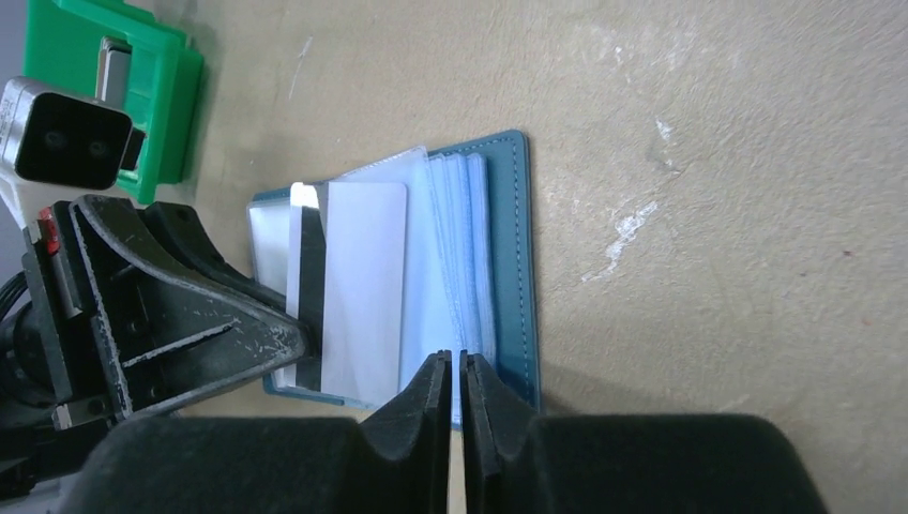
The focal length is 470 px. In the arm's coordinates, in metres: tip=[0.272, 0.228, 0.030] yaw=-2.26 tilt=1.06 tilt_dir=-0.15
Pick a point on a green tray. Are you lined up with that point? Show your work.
Green tray: at (71, 24)
Going straight down, the gripper lands at: (476, 342)
Gap right in the image ≈ -0.383 m
Gap up in the image ≈ 0.230 m
Image right, in the arm's axes = (cos(yaw), sin(yaw)) = (cos(-2.26), sin(-2.26)) = (-0.636, -0.772)
Image up, in the arm's axes = (-sin(yaw), cos(yaw)) = (0.772, -0.636)
Move = gap right × image right + gap up × image up = -0.383 × (-0.636, -0.772) + 0.230 × (0.772, -0.636) = (0.421, 0.149) m
New position = tip + move = (0.272, 0.228) + (0.421, 0.149) = (0.693, 0.377) m
Distance to move = √(0.421² + 0.149²) = 0.447 m
Lined up (within 0.02 m)? 0.447 ≥ 0.02, so no
